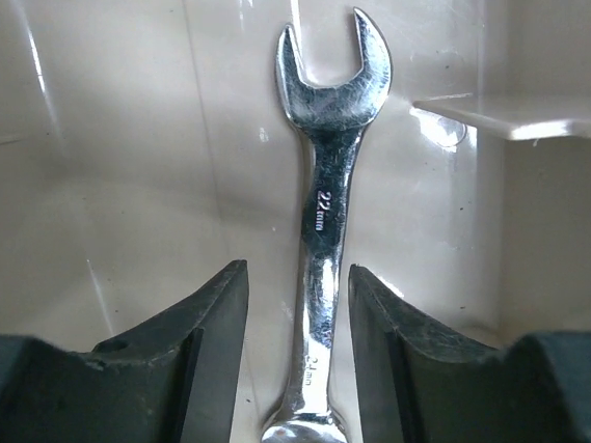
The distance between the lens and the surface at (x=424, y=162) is 15.7 cm.
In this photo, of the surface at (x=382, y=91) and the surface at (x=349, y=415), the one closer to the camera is the surface at (x=382, y=91).
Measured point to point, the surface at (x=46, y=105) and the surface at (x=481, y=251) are 19.0 cm apart.
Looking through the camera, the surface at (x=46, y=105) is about 16.9 cm away.
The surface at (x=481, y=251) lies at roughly 16.7 cm from the camera.
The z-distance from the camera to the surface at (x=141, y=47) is 15.7 cm.
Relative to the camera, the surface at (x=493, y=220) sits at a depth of 16.2 cm.
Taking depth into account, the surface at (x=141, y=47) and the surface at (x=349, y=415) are 19.1 cm apart.
